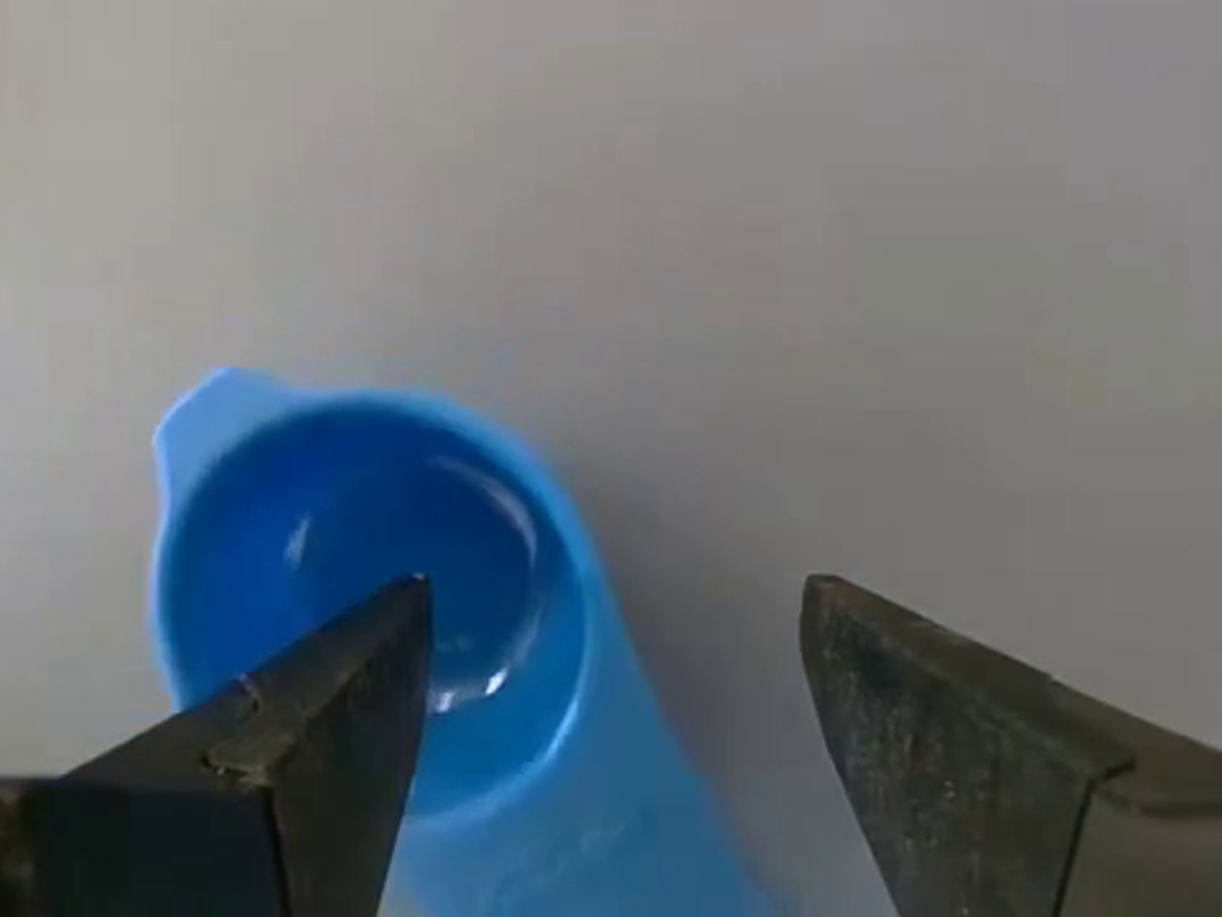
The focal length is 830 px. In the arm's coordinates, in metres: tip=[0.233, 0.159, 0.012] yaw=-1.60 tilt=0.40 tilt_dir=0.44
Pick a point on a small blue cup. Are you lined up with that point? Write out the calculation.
Small blue cup: at (365, 510)
Going straight down, the gripper lands at: (638, 583)
Offset right in the picture ≈ -0.047 m
Offset up in the picture ≈ 0.013 m
Picture right, in the arm's axes = (cos(yaw), sin(yaw)) = (cos(-1.60), sin(-1.60)) = (-0.029, -1.000)
Picture up, in the arm's axes = (-sin(yaw), cos(yaw)) = (1.000, -0.029)
Move = offset right × picture right + offset up × picture up = -0.047 × (-0.029, -1.000) + 0.013 × (1.000, -0.029) = (0.014, 0.047) m
Goal = tip + move = (0.233, 0.159) + (0.014, 0.047) = (0.247, 0.206) m
Length of the move = √(0.014² + 0.047²) = 0.049 m
Lined up (within 0.02 m)? 0.049 ≥ 0.02, so no
